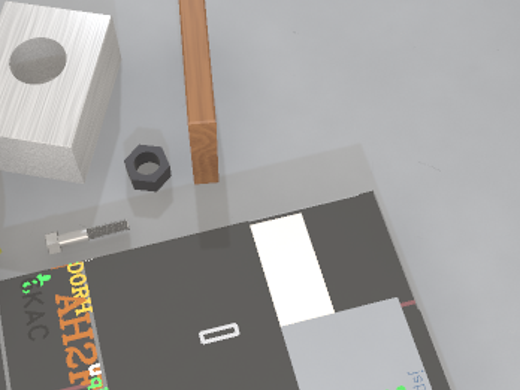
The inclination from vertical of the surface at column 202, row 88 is 90 deg.
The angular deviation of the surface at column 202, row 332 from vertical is 90 deg.
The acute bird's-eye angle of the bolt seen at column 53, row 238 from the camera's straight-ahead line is 71 deg.
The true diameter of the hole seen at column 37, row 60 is 3 cm.
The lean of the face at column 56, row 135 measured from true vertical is 89 deg.
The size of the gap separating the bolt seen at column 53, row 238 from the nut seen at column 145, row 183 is 2 cm.
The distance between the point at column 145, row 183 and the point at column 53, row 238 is 5 cm.
